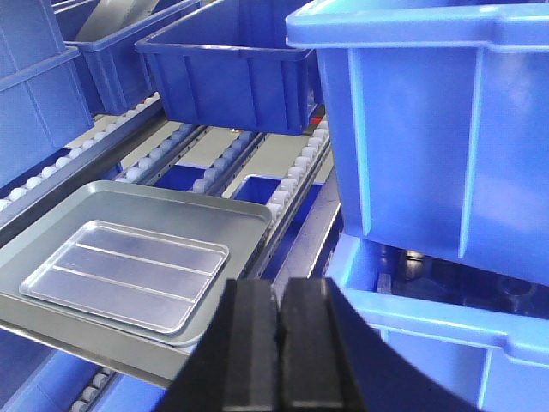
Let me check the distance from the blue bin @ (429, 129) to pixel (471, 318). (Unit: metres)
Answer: They're about 0.118 metres apart.
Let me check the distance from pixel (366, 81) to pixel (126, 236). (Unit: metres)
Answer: They're about 0.462 metres apart.
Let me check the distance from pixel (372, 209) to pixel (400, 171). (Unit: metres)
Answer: They're about 0.042 metres apart.
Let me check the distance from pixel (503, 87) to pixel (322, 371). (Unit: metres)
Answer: They're about 0.197 metres apart.
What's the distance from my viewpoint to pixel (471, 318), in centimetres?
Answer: Depth: 26.1 centimetres.
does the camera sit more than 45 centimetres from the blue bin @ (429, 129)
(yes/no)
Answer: No
